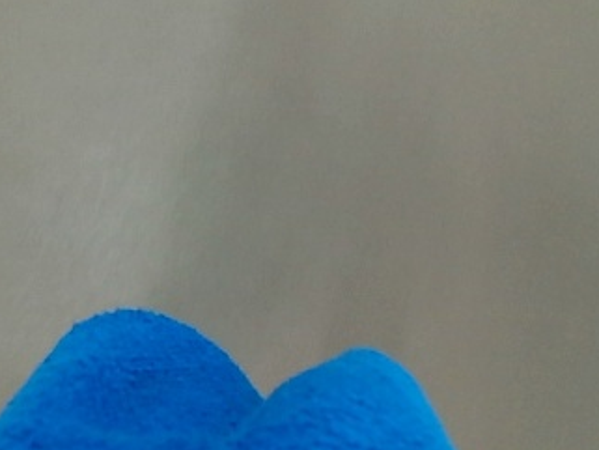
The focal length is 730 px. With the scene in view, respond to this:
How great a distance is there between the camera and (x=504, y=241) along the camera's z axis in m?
0.42

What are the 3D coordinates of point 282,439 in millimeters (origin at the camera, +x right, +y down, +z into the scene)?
(-2, 21, 72)

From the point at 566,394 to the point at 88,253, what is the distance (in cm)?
25.4

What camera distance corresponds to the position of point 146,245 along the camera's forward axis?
0.36m

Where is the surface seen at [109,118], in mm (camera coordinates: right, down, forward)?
(-106, -59, 390)

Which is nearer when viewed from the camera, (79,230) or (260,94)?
(79,230)

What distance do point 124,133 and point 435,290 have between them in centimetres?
18.8

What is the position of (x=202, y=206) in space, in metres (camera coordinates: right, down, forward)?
(-0.052, -0.010, 0.382)

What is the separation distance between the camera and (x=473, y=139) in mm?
447

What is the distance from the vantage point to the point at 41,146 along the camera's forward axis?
37.3cm

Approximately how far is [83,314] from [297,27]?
0.22 meters

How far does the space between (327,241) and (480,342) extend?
0.09 metres

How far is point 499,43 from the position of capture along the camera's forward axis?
0.49 meters

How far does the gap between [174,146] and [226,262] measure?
0.07m

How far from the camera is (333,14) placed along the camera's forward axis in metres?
0.46

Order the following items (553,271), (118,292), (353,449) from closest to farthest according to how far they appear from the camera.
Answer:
(353,449) → (118,292) → (553,271)

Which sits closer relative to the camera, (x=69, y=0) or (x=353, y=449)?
(x=353, y=449)

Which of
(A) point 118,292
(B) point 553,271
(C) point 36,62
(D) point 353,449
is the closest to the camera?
(D) point 353,449

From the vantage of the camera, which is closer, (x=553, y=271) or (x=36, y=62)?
(x=36, y=62)

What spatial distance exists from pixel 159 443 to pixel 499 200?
0.38m

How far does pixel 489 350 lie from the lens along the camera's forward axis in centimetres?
39.1

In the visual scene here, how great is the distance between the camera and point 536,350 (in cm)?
39.8

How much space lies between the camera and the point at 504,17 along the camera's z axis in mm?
497
